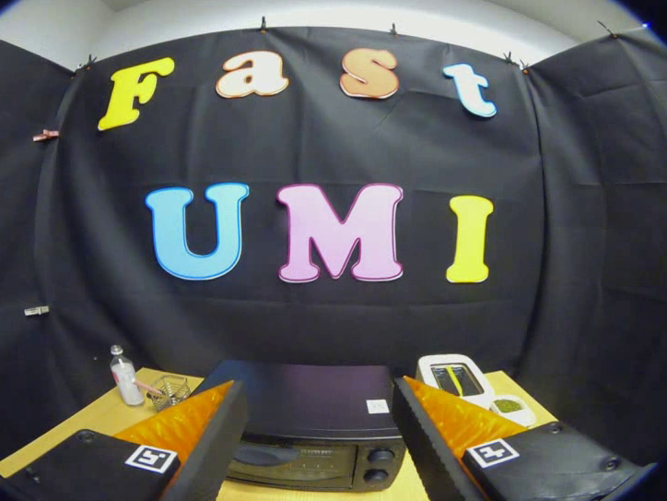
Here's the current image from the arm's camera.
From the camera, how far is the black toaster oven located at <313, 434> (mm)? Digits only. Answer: 312
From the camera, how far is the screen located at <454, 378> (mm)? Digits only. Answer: 494
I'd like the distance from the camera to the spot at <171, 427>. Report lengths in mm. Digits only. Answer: 81
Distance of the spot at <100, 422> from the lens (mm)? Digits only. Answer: 432
